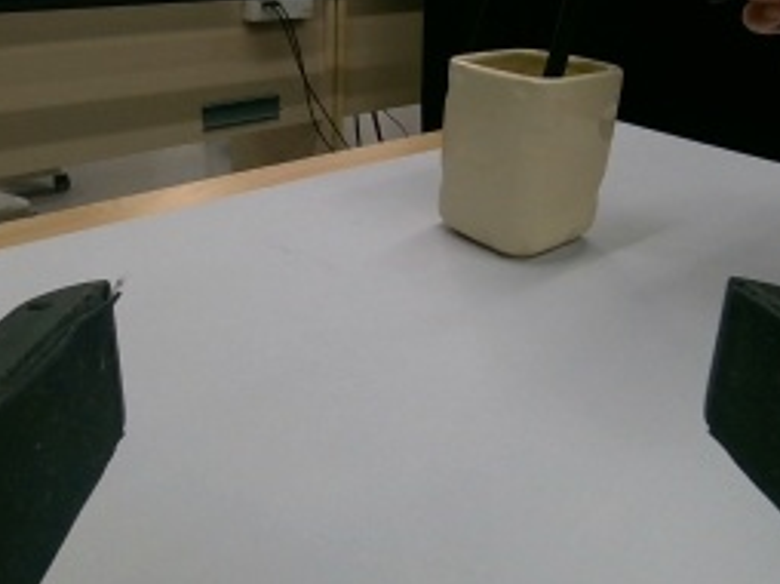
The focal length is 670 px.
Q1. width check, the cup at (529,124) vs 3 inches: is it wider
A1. yes

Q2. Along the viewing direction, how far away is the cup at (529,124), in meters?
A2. 0.361 meters

